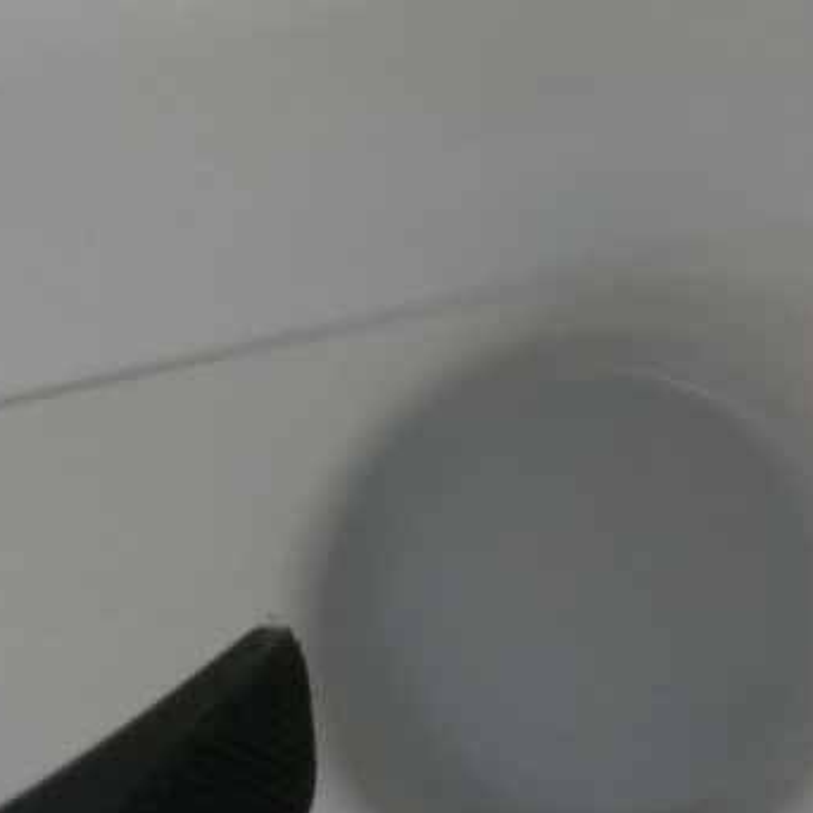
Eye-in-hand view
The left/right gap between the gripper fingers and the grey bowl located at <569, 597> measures 8 mm to the left.
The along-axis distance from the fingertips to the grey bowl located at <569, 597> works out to 229 mm.
